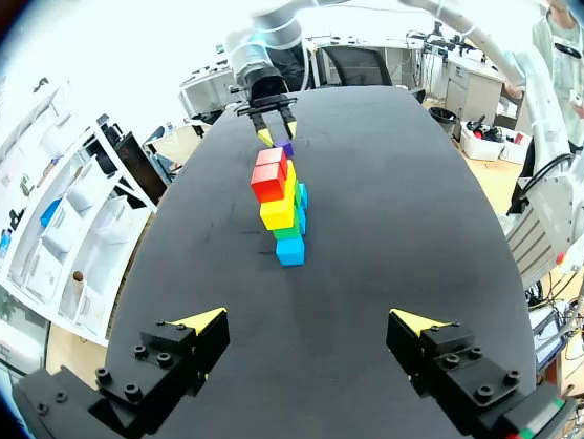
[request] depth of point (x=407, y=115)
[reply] ~49.4 cm
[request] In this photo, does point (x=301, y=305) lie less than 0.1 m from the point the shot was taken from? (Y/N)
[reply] N
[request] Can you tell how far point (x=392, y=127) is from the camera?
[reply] ~46.0 cm
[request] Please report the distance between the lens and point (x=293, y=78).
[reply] ~162.9 cm
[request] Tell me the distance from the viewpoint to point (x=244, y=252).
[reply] ~31.9 cm
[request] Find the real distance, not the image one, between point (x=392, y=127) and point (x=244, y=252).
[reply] ~43.5 cm
